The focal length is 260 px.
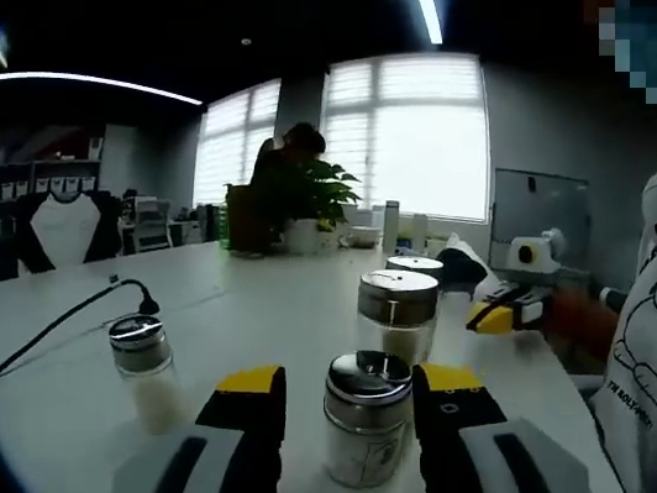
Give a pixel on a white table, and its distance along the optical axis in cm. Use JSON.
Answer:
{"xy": [257, 318], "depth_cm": 38.4}

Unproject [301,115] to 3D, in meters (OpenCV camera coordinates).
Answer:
(-0.335, -1.524, 2.760)

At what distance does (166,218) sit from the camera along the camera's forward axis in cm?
248.4

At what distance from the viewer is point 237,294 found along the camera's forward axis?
484 millimetres

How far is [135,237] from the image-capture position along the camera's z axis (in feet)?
7.17

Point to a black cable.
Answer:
(56, 323)

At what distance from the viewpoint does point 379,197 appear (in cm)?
249.2

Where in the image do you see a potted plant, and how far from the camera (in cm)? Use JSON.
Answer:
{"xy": [300, 199], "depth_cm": 92.7}

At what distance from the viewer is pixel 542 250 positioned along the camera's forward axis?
241mm

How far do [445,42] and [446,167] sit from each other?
1.47 meters

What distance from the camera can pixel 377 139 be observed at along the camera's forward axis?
2436 millimetres

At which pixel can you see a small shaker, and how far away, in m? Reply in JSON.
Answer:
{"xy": [146, 373], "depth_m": 0.123}

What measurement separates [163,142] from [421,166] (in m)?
4.78

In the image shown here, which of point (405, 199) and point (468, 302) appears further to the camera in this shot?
point (405, 199)

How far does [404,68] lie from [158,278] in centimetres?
282.6

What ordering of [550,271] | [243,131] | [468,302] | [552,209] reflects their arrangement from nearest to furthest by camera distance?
[550,271] → [468,302] → [552,209] → [243,131]

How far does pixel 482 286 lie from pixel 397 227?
1.979 ft

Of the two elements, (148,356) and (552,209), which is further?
(552,209)

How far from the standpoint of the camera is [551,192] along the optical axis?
1.51m

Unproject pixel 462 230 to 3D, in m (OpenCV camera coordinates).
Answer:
(1.175, -0.149, 2.075)

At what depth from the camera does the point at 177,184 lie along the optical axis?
394.4cm
